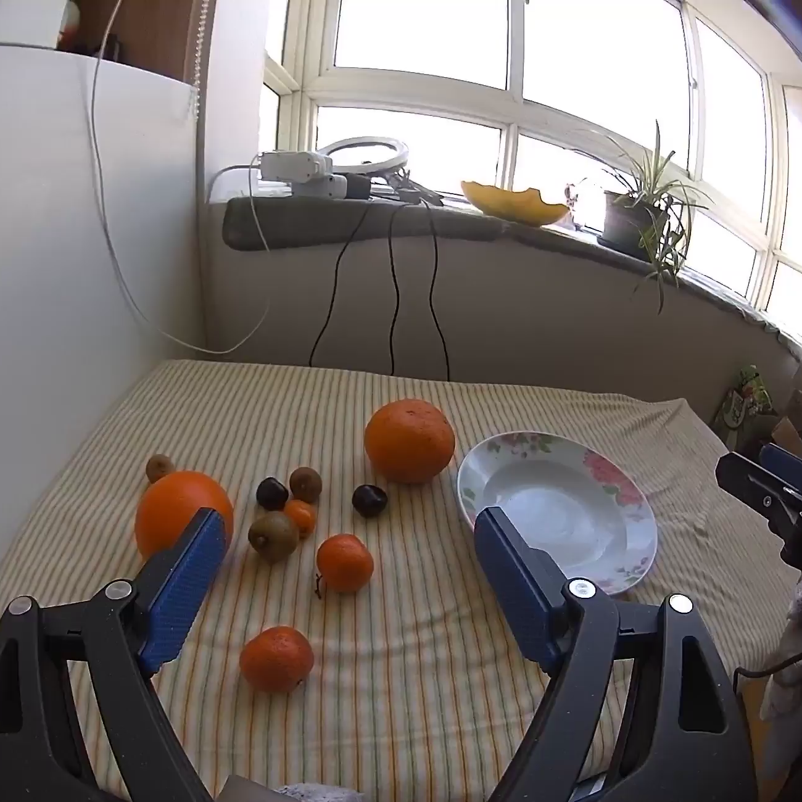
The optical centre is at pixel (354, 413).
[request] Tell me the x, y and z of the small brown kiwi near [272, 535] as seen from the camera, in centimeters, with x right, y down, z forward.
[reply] -4.8, 7.9, 22.2
